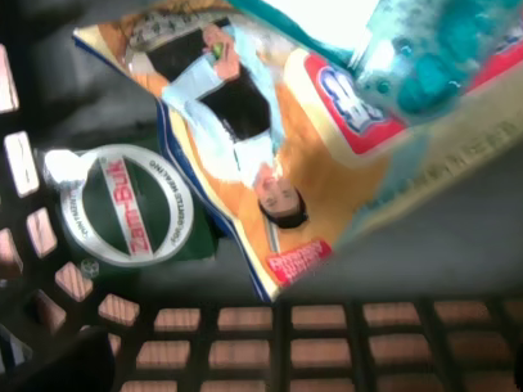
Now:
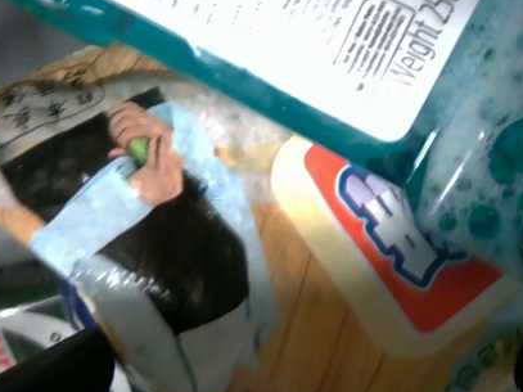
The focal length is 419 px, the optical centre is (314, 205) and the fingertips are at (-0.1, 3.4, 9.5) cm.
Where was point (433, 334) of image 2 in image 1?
[363, 156]
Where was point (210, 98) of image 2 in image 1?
[254, 24]
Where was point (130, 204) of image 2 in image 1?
[212, 77]
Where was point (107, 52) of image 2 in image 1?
out of view
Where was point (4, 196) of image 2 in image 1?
[149, 68]
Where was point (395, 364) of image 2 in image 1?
[344, 171]
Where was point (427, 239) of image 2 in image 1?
[364, 108]
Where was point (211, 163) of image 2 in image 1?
[254, 60]
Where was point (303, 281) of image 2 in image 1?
[298, 124]
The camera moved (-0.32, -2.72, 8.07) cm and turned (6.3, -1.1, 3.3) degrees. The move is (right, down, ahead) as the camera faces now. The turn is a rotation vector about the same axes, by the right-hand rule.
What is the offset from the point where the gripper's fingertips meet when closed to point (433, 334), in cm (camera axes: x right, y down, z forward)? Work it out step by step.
Match in image 1: (363, 156)
Lens distortion: small
With the camera's turn undone = (363, 156) rotated by (-6.3, 1.1, -3.3) degrees = (369, 199)
Parallax in y = 199 − 334 = -135 px
Pixels from centre = 199 − 205 = -6 px
Depth = (focal length × move down − pixels from centre × move ahead) / parallax = (419 × (-2.72) − (-6) × 8.07) / (-135) = (-1139.68 − (-48.42)) / (-135) = -1091.26 / (-135) = 8.1 cm
Right of the camera = (x − centre x) × depth / focal length = (433 − 314) × 8.1 / 419 = 2.3 cm
Down from the camera = (y − centre y) × depth / focal length = (334 − 205) × 8.1 / 419 = 2.5 cm
From the fingertips = (right, down, depth) − fingertips = (2.3, 2.5, 8.1) − (-0.1, 3.4, 9.5) = (2.4, -0.9, -1.4) cm
Would closing now pinch that exact spot? maybe
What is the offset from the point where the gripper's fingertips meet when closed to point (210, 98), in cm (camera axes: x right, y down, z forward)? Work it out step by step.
Match in image 1: (254, 24)
Lens distortion: small
With the camera's turn undone = (254, 24) rotated by (-6.3, 1.1, -3.3) degrees = (256, 80)
Parallax in x = 256 − 210 = 46 px
Pixels from centre = 256 − 314 = -58 px
Depth = (focal length × move right − pixels from centre × move ahead) / parallax = (419 × (-0.32) − (-58) × 8.07) / 46 = (-134.08 − (-468.06)) / 46 = 333.98 / 46 = 7.3 cm
Right of the camera = (x − centre x) × depth / focal length = (210 − 314) × 7.3 / 419 = -1.8 cm
Down from the camera = (y − centre y) × depth / focal length = (98 − 205) × 7.3 / 419 = -1.9 cm
From the fingertips = (right, down, depth) − fingertips = (-1.8, -1.9, 7.3) − (-0.1, 3.4, 9.5) = (-1.7, -5.3, -2.2) cm
Would closing now pinch that exact spot? no
